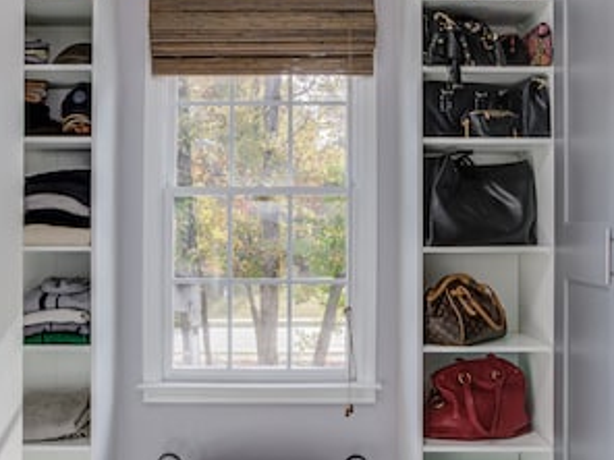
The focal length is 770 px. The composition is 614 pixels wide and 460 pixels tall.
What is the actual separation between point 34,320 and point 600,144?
196 centimetres

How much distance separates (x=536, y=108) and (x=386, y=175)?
639 millimetres

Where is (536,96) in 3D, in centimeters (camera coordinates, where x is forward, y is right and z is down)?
(274, 81, -48)

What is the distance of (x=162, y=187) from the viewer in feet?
10.1

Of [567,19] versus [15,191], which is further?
[567,19]

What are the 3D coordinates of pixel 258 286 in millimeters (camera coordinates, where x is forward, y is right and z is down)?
(3138, -201, 232)

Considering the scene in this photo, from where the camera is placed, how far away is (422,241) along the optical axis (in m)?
2.71

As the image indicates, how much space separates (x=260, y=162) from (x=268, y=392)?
923mm

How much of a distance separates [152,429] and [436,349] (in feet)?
3.89

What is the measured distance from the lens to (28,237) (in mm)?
2662

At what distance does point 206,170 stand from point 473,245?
3.65 feet

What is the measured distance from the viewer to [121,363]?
9.94ft

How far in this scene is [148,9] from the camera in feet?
9.91

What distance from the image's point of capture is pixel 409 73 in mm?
2807

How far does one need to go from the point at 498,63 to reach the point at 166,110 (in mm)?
1298

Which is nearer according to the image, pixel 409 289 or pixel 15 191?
pixel 15 191

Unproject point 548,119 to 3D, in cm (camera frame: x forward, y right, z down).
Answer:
(272, 85, -39)

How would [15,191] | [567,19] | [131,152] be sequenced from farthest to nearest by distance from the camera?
[131,152]
[567,19]
[15,191]

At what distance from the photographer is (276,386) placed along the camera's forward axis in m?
3.05

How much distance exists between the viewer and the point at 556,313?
8.77 ft

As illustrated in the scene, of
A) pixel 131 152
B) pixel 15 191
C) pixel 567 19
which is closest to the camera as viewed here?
pixel 15 191

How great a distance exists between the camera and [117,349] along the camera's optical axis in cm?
301
